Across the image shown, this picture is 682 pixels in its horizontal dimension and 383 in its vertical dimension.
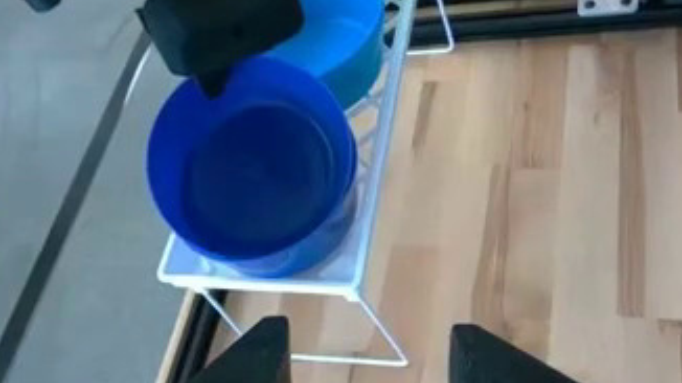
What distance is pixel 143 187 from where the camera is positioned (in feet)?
6.317

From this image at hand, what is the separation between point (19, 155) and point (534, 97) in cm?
200.0

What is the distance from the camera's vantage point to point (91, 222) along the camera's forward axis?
191.0 centimetres

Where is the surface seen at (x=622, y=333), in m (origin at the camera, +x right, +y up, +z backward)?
(0.196, -0.100, -0.475)

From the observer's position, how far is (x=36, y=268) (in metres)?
1.872

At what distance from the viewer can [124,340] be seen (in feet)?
5.372

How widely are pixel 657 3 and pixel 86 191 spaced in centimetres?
173.4

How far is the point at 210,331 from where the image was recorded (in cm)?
57.1

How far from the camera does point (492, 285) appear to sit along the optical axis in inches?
20.68

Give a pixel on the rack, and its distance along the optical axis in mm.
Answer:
(362, 248), 394 mm

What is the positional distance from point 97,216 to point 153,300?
1.261ft

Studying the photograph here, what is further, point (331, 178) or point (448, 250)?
point (448, 250)

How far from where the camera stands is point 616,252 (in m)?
0.510

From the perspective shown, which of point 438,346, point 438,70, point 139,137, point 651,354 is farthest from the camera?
point 139,137

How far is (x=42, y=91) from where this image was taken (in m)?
2.362

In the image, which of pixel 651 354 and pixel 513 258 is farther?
pixel 513 258

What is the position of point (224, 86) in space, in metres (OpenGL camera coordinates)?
(-0.070, 0.062, -0.410)

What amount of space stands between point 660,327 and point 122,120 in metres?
1.924
